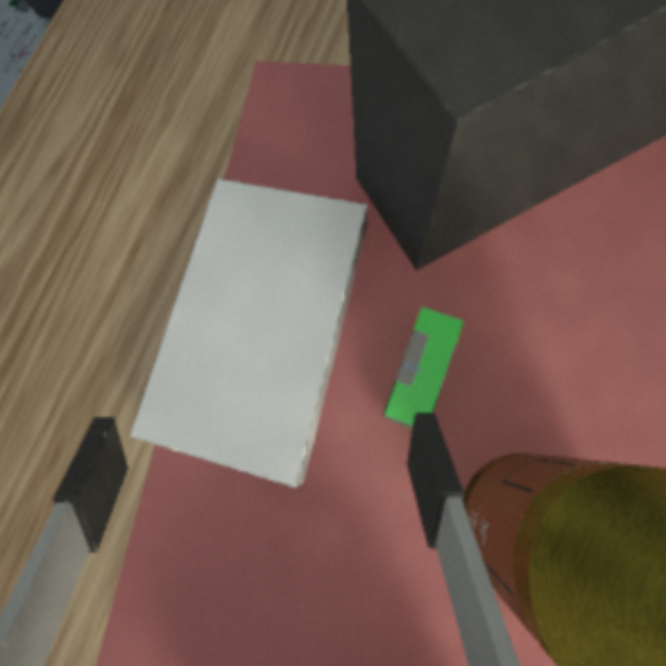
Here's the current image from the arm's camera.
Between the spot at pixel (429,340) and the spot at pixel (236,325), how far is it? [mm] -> 95 mm
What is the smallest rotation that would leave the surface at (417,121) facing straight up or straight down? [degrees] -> 90 deg
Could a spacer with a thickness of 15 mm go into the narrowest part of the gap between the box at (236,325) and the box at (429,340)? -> yes
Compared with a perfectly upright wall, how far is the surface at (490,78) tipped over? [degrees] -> 90 deg
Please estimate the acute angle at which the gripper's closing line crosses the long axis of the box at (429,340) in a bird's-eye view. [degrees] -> 67 deg
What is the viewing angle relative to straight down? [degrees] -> 13 deg
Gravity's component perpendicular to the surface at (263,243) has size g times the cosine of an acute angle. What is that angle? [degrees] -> 0 deg
